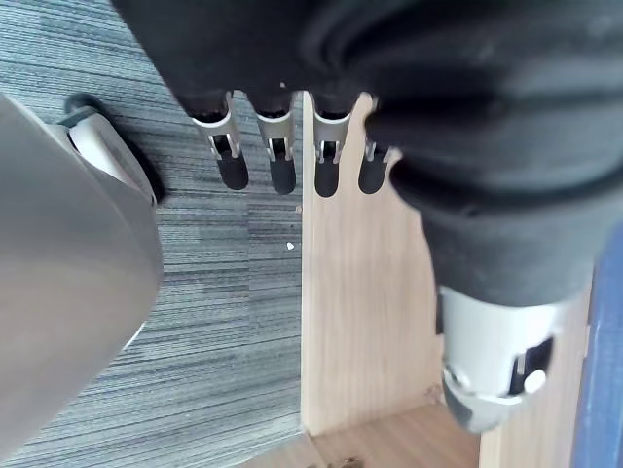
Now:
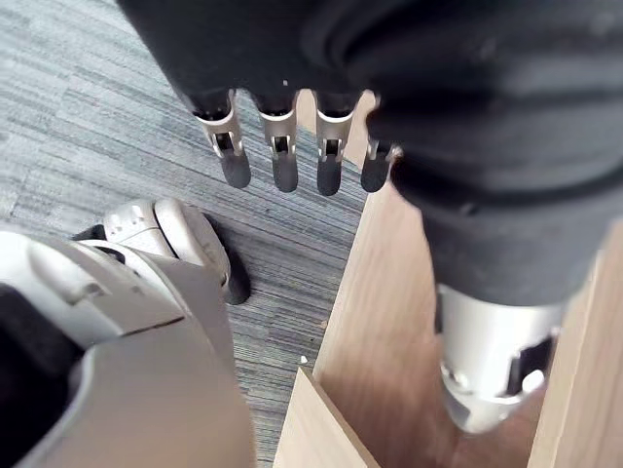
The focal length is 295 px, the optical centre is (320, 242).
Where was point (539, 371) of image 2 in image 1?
on the gripper
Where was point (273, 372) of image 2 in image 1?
[264, 265]
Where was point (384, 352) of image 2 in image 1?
[361, 215]
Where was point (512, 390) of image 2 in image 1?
on the gripper
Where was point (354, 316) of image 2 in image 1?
hidden
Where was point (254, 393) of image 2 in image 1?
[253, 287]
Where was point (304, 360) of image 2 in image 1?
[289, 246]
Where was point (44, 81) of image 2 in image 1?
out of view
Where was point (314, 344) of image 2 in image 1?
[295, 230]
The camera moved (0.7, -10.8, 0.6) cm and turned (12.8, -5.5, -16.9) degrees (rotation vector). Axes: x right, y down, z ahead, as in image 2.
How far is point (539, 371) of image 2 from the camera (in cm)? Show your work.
Same point in image 1: it moves with the camera, so can't triangulate
Depth by eye ≈ 5.0 cm
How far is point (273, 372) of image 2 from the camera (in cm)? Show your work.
Same point in image 1: (264, 265)
Lens distortion: small
Without the rotation = (264, 265) rotated by (-12.8, 5.5, 16.9) degrees = (277, 318)
Parallax in y = 318 − 372 = -54 px
Pixels from centre = 318 − 242 = 76 px
Depth = (focal length × move down − pixels from centre × move ahead) / parallax = (295 × (-10.8) − 76 × 0.6) / (-54) = (-3186 − 45.6) / (-54) = -3231.6 / (-54) = 59.8 cm
